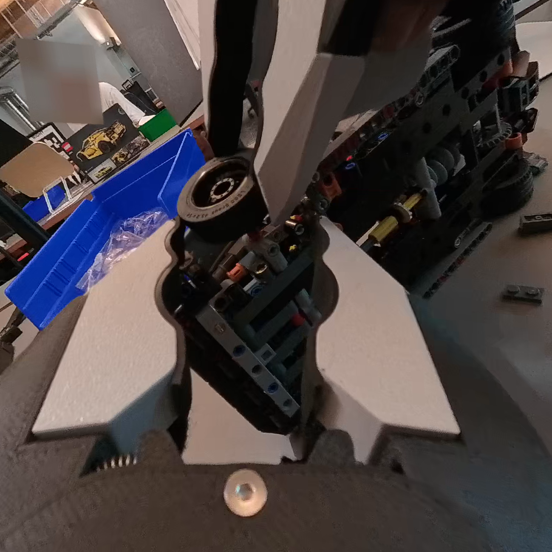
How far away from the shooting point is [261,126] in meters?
0.104

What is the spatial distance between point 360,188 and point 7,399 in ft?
0.502

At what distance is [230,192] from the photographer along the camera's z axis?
0.432 feet

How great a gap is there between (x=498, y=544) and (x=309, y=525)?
2.7cm

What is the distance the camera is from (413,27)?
0.296ft

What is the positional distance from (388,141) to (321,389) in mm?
137

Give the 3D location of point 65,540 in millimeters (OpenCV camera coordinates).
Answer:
(-28, 34, 45)

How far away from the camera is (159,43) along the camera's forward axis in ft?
1.135

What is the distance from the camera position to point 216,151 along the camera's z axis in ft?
0.475

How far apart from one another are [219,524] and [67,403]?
0.121 ft

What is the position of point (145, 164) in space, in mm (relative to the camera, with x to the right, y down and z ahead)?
(-222, -190, 544)

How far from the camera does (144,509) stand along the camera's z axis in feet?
0.159

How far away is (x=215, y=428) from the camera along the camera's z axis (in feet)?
0.747

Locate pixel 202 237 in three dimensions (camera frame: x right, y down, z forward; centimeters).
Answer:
(-3.0, -1.6, 13.2)

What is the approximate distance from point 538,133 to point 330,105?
27.3cm

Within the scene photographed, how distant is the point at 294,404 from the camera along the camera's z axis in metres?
0.185

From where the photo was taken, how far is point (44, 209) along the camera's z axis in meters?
1.961
